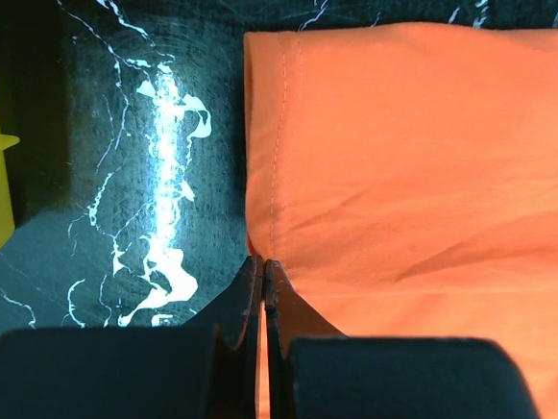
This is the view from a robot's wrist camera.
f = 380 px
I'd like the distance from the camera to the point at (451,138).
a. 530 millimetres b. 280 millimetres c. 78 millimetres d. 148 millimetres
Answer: d
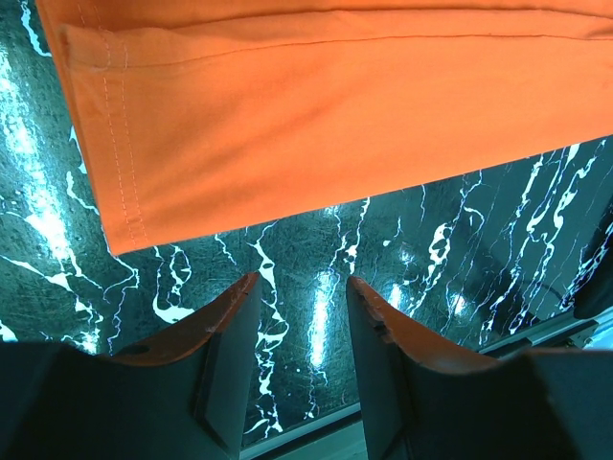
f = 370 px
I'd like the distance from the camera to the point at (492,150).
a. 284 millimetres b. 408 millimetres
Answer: a
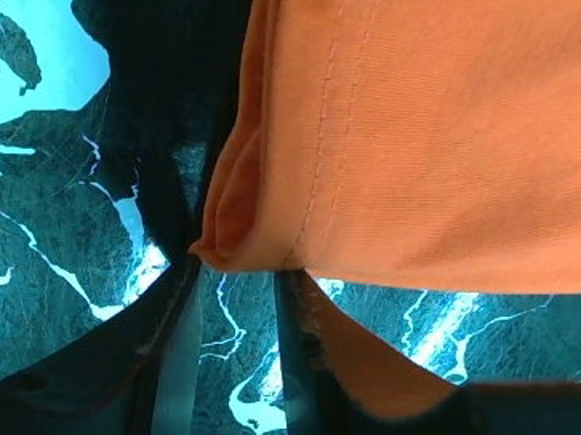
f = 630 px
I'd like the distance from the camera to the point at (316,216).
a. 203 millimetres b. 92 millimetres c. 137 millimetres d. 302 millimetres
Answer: c
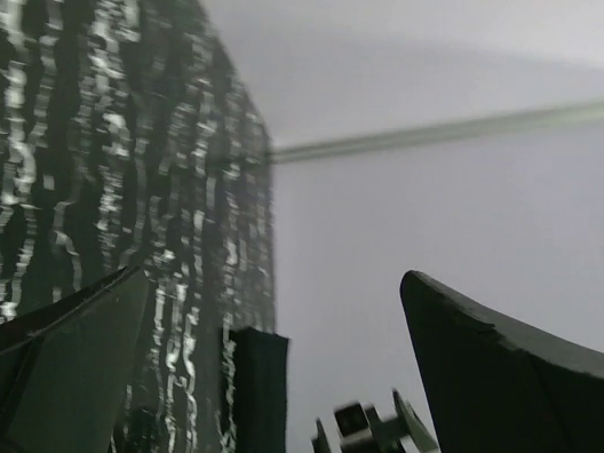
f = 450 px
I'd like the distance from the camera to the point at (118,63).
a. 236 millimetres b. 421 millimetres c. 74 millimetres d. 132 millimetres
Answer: b
